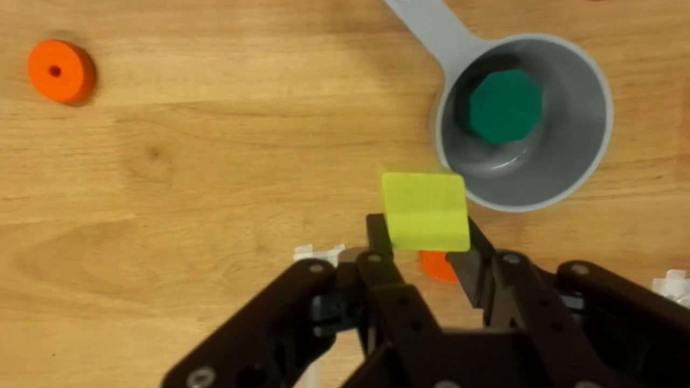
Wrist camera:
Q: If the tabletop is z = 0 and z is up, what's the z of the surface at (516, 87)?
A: Approximately 3.7 cm.
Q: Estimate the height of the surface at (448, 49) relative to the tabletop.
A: Approximately 6.0 cm.
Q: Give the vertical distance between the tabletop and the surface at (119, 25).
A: Approximately 0.0 cm.
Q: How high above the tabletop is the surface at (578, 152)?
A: Approximately 4.0 cm.
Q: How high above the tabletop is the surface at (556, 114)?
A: Approximately 1.9 cm.
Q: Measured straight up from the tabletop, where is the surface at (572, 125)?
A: Approximately 3.1 cm.
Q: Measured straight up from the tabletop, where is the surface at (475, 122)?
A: Approximately 3.7 cm.
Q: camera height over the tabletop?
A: Approximately 25.9 cm.
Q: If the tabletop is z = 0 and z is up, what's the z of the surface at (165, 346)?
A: Approximately 0.0 cm.
